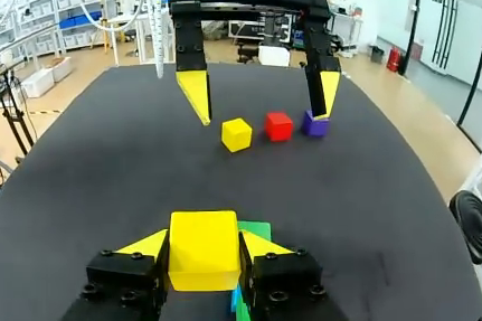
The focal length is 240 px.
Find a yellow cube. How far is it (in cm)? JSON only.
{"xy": [236, 133], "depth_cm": 30.7}
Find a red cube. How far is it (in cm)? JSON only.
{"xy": [279, 124], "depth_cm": 32.5}
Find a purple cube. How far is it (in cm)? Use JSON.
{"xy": [313, 128], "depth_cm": 34.3}
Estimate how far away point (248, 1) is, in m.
0.160
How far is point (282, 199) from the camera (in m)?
0.256
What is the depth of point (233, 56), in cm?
304.3
